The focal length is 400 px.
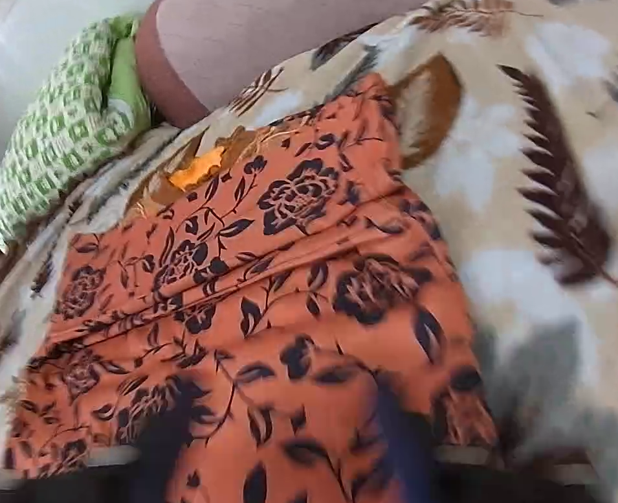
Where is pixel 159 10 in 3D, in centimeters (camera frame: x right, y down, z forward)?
(-26.9, -45.6, 60.6)

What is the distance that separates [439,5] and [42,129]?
708mm

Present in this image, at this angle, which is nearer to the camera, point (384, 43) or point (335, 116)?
point (335, 116)

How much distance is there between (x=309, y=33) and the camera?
21.40 inches

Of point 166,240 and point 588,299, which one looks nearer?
point 588,299

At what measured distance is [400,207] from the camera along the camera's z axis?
265mm

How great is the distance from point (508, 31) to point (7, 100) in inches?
50.02

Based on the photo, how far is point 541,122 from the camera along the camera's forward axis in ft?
0.830

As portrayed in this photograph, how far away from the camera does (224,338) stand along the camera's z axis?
28.8cm

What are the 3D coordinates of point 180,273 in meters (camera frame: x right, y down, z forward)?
(-0.115, 0.019, 0.343)

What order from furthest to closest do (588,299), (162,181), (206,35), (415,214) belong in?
(206,35), (162,181), (415,214), (588,299)

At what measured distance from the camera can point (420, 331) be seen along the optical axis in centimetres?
20.0

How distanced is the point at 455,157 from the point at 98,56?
0.709 metres

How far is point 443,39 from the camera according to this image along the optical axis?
37.9 cm

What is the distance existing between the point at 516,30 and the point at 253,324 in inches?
14.60

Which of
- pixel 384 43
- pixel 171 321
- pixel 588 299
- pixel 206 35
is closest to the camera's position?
pixel 588 299

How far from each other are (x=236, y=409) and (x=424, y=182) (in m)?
0.207

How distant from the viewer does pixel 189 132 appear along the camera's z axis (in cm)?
60.8

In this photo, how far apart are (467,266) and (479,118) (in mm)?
142

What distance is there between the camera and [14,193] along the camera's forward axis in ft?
2.160

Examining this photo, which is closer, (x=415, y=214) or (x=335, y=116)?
(x=415, y=214)

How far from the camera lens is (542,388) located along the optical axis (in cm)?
16.0

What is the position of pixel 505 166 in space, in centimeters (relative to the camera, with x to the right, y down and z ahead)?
(14.0, -6.1, 25.4)
